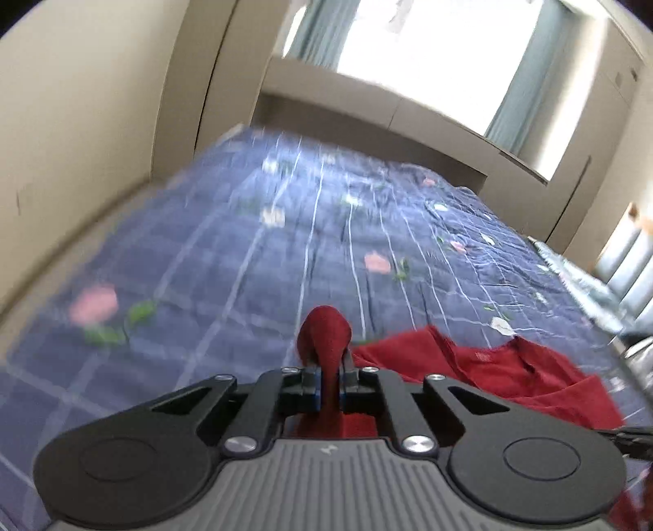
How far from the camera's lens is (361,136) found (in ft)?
5.302

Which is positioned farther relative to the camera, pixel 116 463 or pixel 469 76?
pixel 469 76

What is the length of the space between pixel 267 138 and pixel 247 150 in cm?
20.6

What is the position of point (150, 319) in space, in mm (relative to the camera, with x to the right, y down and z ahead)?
(-140, 29, 205)

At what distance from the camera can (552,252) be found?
1.056 metres

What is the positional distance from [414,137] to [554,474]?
67.26 inches

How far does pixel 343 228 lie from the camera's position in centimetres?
46.3

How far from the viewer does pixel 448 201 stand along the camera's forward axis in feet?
2.853

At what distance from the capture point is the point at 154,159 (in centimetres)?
143.3

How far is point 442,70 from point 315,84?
1.062 m

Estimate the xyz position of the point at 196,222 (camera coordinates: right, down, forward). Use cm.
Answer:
(-16.3, -7.3, 33.8)

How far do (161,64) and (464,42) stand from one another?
6.563ft

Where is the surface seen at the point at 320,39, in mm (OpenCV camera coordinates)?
(-64, -1518, 1439)

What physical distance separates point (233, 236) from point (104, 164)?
116.1cm

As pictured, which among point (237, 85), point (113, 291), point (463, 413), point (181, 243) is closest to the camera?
point (463, 413)

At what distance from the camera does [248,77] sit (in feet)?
4.080

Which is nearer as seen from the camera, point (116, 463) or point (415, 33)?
point (116, 463)

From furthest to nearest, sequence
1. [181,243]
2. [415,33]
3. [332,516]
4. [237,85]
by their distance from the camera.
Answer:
[415,33]
[237,85]
[181,243]
[332,516]

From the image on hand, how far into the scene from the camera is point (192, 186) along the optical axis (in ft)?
1.399

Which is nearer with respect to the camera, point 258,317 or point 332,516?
point 332,516

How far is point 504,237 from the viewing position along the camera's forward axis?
783mm

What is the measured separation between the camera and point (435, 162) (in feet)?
5.431

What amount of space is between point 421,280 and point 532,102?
2.320m
